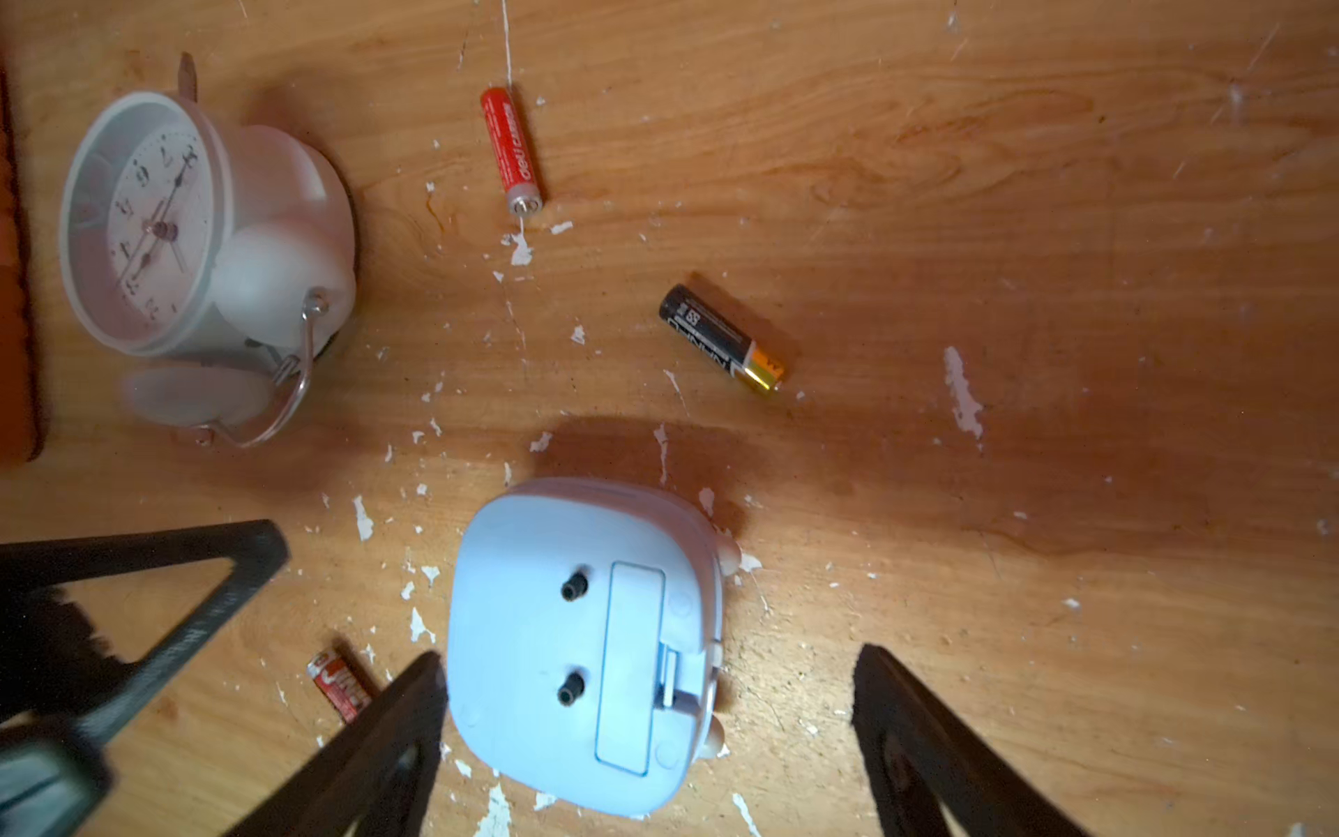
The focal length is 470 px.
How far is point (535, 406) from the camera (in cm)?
19.7
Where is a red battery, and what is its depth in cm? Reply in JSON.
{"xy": [511, 151], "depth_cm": 18.8}
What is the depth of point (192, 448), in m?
0.257
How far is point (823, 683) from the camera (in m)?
0.162
